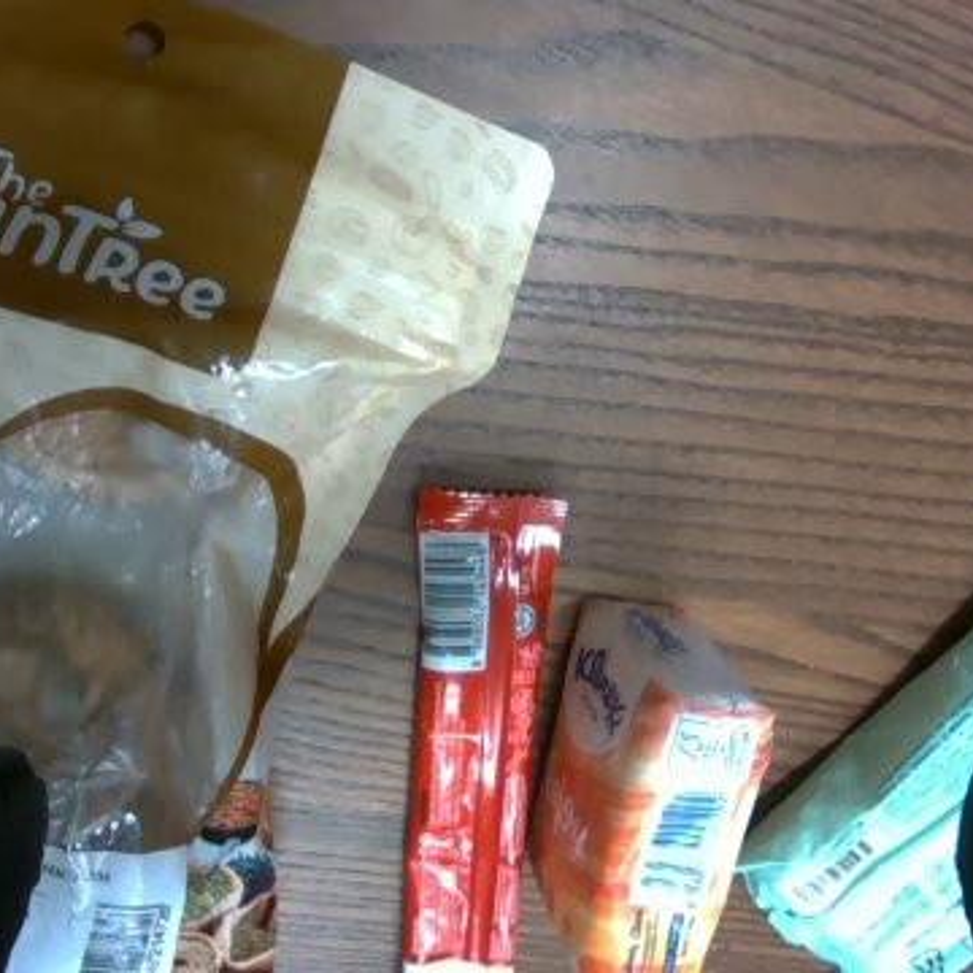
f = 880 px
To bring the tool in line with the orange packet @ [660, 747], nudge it right.
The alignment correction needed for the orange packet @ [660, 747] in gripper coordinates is 3 cm to the right and 5 cm down.
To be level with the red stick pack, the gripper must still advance 10 cm.
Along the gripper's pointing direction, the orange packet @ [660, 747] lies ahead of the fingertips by 6 cm.
